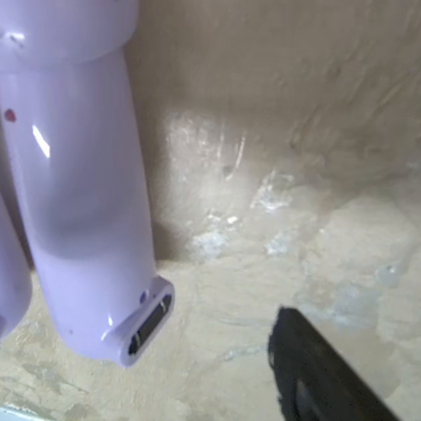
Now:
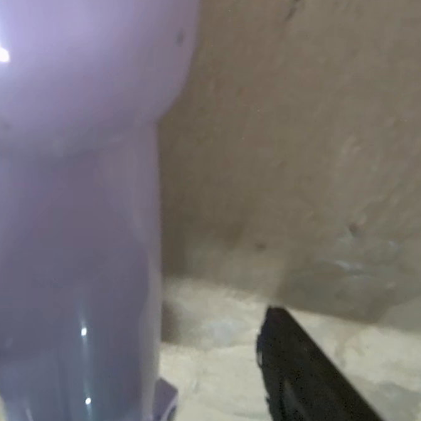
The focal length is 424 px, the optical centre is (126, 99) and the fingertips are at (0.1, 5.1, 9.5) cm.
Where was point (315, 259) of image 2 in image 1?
[268, 175]
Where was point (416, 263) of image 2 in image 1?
[343, 171]
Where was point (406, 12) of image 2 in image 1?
out of view
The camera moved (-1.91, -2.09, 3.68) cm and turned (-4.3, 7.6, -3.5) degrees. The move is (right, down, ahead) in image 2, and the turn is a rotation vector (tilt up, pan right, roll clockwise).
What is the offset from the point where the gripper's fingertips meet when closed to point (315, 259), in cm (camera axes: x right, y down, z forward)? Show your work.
Same point in image 1: (268, 175)
Lens distortion: small
Without the rotation = (268, 175) rotated by (4.3, -7.6, 3.5) degrees = (203, 147)
Parallax in x = 203 - 315 = -112 px
Pixels from centre = 203 - 126 = 77 px
Depth = (focal length * move right - pixels from centre * move ahead) / parallax = (424 * (-1.91) - 77 * 3.68) / (-112) = (-809.84 - 283.36) / (-112) = -1093.2 / (-112) = 9.8 cm
Right of the camera ~ 4.4 cm
Down from the camera ~ 3.4 cm
Offset = (right, down, depth) - fingertips = (4.4, 3.4, 9.8) - (0.1, 5.1, 9.5) = (4.3, -1.7, 0.3) cm
Between the fingers? maybe
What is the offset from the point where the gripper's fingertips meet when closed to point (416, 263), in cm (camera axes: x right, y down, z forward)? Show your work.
Same point in image 1: (343, 171)
Lens distortion: small
Without the rotation = (343, 171) rotated by (4.3, -7.6, 3.5) degrees = (271, 146)
Parallax in x = 271 - 416 = -145 px
Pixels from centre = 271 - 126 = 145 px
Depth = (focal length * move right - pixels from centre * move ahead) / parallax = (424 * (-1.91) - 145 * 3.68) / (-145) = (-809.84 - 533.6) / (-145) = -1343.44 / (-145) = 9.3 cm
Right of the camera ~ 6.3 cm
Down from the camera ~ 3.3 cm
Offset = (right, down, depth) - fingertips = (6.3, 3.3, 9.3) - (0.1, 5.1, 9.5) = (6.2, -1.8, -0.2) cm
Between the fingers? no
